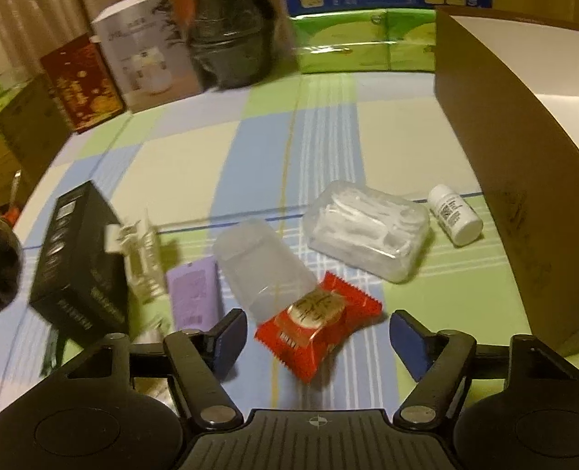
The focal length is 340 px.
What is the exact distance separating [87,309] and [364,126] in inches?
12.47

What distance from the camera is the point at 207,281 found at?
254 mm

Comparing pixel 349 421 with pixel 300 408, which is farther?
pixel 300 408

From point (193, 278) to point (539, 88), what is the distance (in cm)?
46.7

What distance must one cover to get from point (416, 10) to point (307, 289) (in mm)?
377

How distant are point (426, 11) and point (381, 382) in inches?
16.82

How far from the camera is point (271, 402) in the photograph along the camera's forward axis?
0.193 m

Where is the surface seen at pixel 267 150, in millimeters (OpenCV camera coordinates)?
(-24, -90, 358)

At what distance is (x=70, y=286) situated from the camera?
7.53 inches

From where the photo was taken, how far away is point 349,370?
0.197 m

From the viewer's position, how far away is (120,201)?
36.2 centimetres

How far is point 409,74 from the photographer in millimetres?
416

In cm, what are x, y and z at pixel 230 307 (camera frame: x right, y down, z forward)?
(-4.4, 5.3, 24.6)

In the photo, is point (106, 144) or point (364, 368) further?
point (106, 144)

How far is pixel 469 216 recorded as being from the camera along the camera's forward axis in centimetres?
22.2

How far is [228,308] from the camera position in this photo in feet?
0.807

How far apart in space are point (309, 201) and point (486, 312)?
17.3 centimetres

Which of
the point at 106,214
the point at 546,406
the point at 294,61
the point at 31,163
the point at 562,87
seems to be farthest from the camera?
the point at 31,163

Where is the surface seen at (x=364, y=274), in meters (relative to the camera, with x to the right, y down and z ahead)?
(0.053, 0.028, 0.240)

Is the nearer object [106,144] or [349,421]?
[349,421]

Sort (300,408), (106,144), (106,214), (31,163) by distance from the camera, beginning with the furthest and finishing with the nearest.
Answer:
1. (31,163)
2. (106,144)
3. (106,214)
4. (300,408)

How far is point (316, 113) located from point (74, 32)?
1.433m

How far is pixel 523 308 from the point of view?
191 mm
